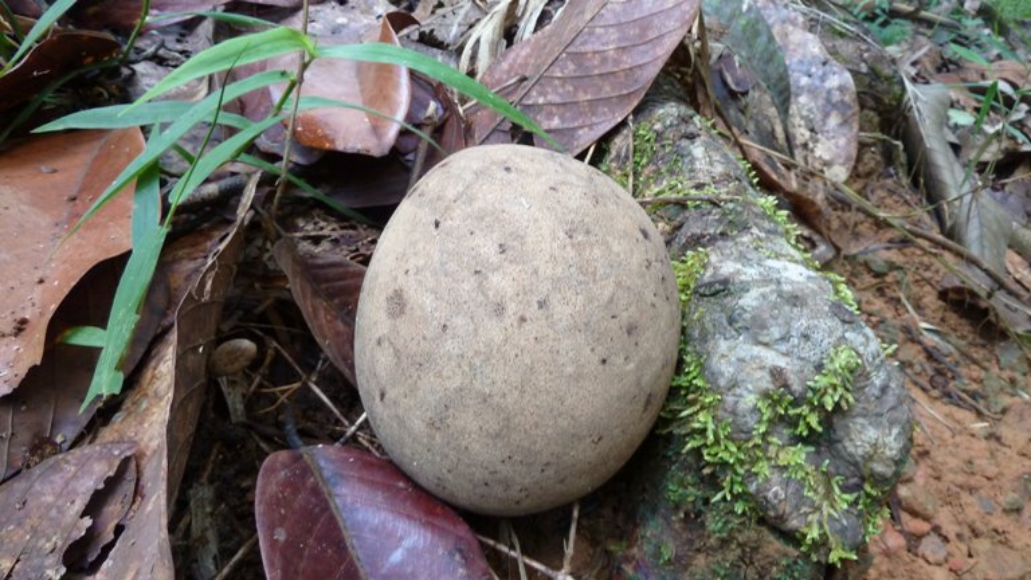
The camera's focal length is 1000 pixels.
Depth of the green grass blade at pixel (130,287) from the viewer (cm)? No need to be exact. Tell me briefly. Answer: 26 centimetres from the camera.
Is the reddish brown leaf at pixel (171,398) less than 18 centimetres away from where the picture was taken? (yes/no) Answer: no
depth from camera for the round beige fruit at pixel (516,330)
In cm, please. No need to be exact. Answer in a sentence. Answer: The camera is 25 centimetres from the round beige fruit at pixel (516,330).
Give the depth of the moss-covered log at pixel (755,372) relative to the camera. In cm, please. No need to be exact. Tell me briefly. Answer: Depth: 27 centimetres.
Is the surface at (632,298) at less than 16 centimetres from the camera? (yes/no) Answer: no
Camera-to-surface at (3,441) range (cm)? No need to be exact. Tell me briefly. Answer: 27 centimetres, roughly.
